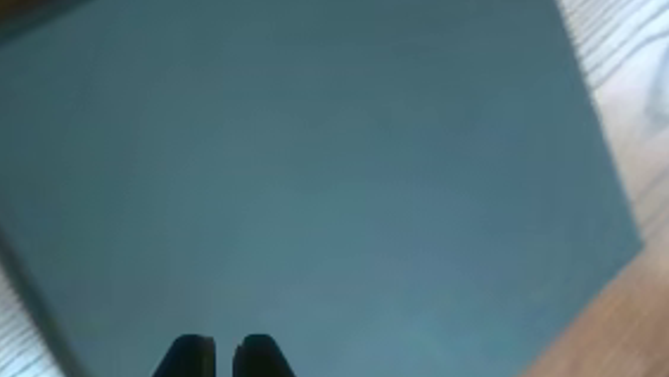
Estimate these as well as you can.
What's the distance from my viewpoint to the spot at pixel (470, 368)? Answer: 28.8 centimeters from the camera.
Quick one: depth of the spot at pixel (174, 32)? Answer: Around 20.1 centimeters.
Is it more than 100 centimeters from the camera to the spot at pixel (665, 209)? Answer: No
